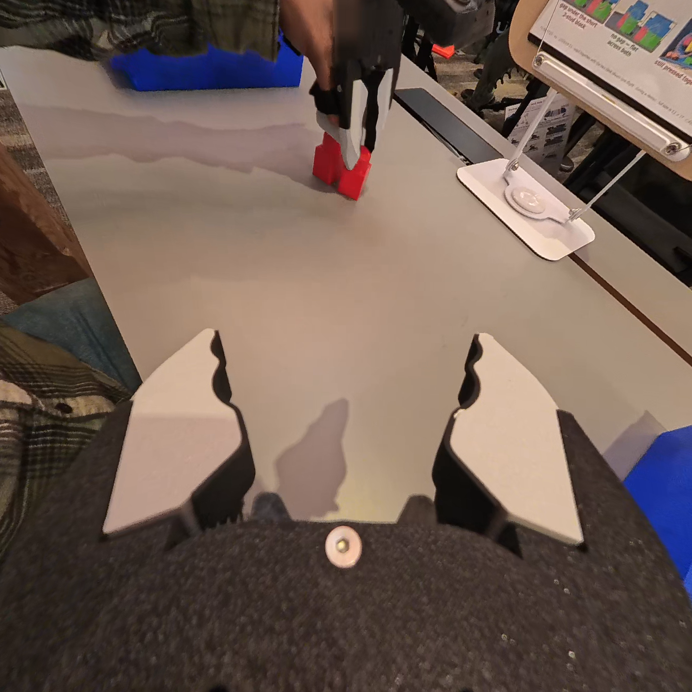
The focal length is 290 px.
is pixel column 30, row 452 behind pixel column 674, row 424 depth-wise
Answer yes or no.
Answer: no
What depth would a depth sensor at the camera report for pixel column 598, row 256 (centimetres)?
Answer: 47.5 centimetres
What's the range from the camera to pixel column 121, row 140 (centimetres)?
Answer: 36.5 centimetres
